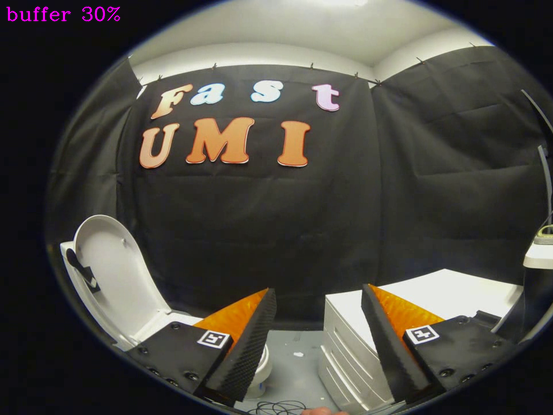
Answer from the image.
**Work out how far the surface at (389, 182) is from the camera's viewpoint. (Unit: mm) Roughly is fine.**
About 1045 millimeters.

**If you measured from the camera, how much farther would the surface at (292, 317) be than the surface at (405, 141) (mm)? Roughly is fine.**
About 172 millimeters.

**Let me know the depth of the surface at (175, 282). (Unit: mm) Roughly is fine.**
About 1142 millimeters.

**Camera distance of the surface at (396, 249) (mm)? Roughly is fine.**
About 972 millimeters.

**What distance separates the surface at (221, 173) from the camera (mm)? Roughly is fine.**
About 1102 millimeters.

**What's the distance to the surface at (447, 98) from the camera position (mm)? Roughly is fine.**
About 629 millimeters.

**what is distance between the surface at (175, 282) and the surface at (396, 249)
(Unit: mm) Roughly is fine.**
About 1544 millimeters.

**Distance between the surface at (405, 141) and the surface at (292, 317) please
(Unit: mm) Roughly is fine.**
About 1587 millimeters.

